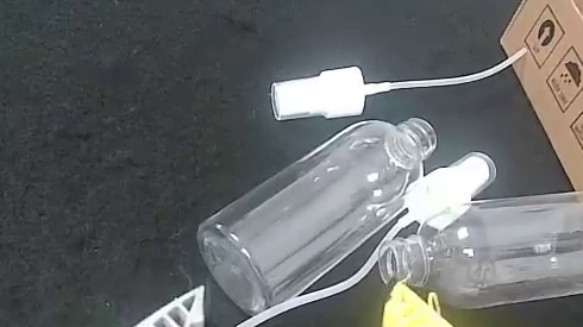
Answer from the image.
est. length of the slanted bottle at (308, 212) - 111 millimetres
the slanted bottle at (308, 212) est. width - 40 millimetres
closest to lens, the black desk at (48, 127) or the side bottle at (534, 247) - the side bottle
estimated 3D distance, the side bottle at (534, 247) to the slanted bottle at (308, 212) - 84 millimetres
